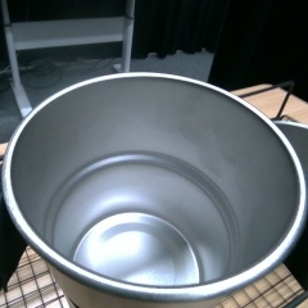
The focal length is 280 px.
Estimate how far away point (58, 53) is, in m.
2.019
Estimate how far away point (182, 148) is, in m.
0.099
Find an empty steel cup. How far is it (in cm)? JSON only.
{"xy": [144, 212], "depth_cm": 11.6}
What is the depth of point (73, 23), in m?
1.580
